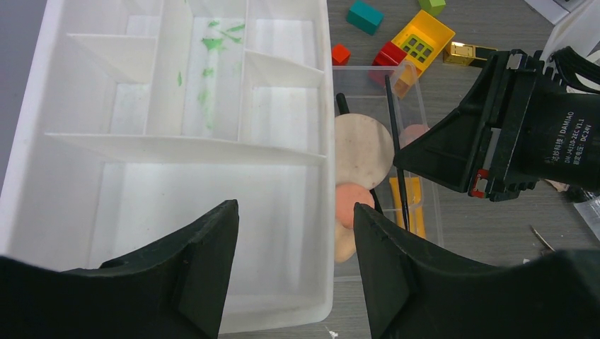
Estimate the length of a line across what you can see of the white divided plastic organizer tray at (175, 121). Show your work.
Real size ≈ 17.4 cm
Opposite edges: (8, 166), (333, 166)
Size in pixels = 333 - 8 = 325 px
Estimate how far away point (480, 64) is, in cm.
47.5
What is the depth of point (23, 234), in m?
0.152
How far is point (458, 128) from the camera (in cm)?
22.7
